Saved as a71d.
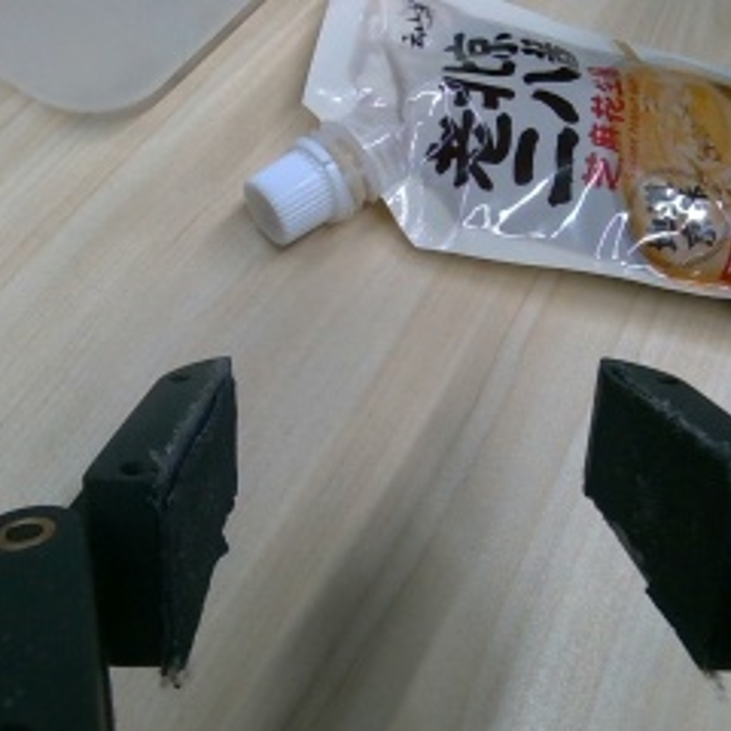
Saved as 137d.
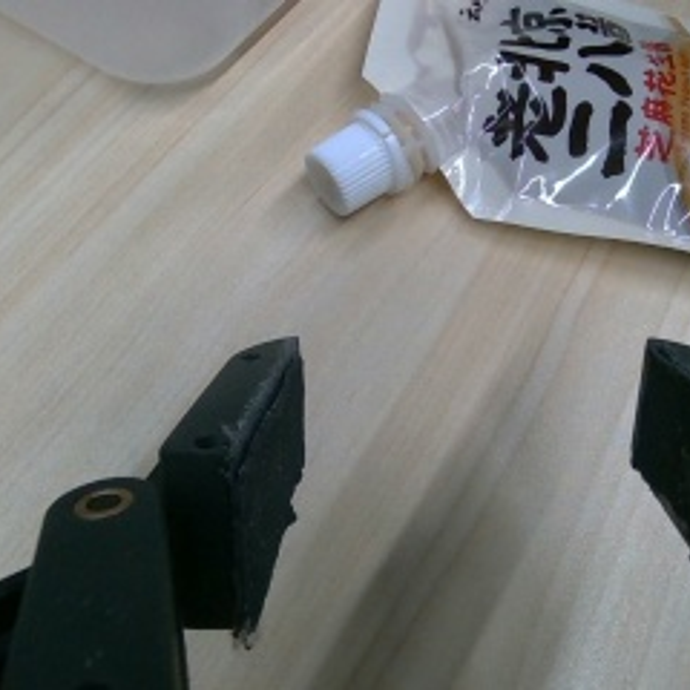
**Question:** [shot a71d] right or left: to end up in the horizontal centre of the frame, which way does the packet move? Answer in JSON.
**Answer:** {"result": "left"}

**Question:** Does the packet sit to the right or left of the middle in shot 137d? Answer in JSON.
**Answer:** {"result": "right"}

